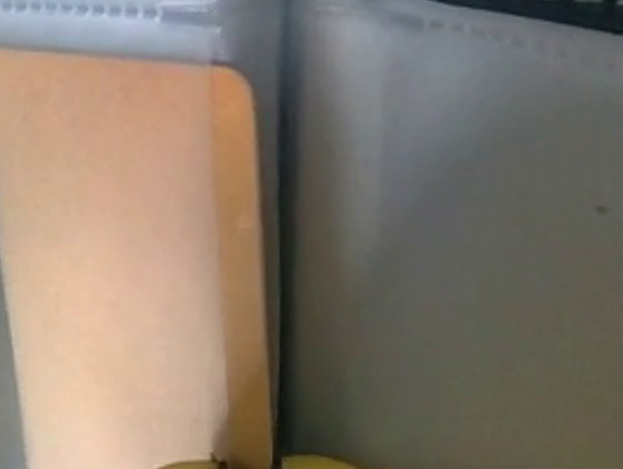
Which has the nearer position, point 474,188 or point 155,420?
point 474,188

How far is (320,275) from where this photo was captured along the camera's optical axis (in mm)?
93

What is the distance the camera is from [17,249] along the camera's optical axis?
10.2cm

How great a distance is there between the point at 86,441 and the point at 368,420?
0.04m

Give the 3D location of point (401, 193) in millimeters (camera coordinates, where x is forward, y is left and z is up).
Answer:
(85, -8, 4)

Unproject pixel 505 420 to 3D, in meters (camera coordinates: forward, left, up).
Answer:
(0.085, -0.017, -0.016)

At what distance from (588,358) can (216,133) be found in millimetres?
37

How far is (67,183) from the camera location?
0.311 ft

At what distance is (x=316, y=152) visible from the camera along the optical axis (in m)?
0.09

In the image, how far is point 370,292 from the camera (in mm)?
90

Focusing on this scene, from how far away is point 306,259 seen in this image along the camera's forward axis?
0.09m

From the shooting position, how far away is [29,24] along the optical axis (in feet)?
0.29

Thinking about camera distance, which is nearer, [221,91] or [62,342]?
[221,91]

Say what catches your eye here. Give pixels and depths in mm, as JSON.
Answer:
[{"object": "orange card", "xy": [103, 268], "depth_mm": 97}]

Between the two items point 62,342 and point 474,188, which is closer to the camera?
point 474,188

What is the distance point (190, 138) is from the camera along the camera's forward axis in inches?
3.37

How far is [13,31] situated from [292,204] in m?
0.03

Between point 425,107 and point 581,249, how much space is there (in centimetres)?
1.8
